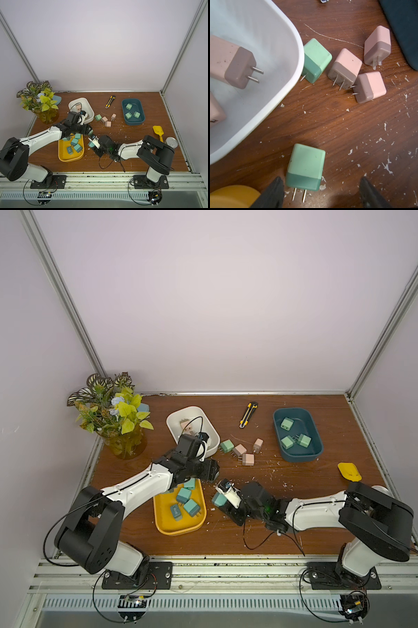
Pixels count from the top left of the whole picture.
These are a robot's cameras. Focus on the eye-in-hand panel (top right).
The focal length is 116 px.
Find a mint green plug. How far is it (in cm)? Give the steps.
Pixel: (306, 167)
Opposite edges: (287, 170), (321, 178)
Apparent span = sqrt((321 - 287)^2 + (178 - 170)^2) = 35 px
True span: about 4.2 cm
Distance = focal length * true span / apparent span = 116 * 4.2 / 35 = 13.9 cm
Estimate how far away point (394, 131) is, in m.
0.222
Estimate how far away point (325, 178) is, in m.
0.167
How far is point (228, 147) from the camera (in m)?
0.087
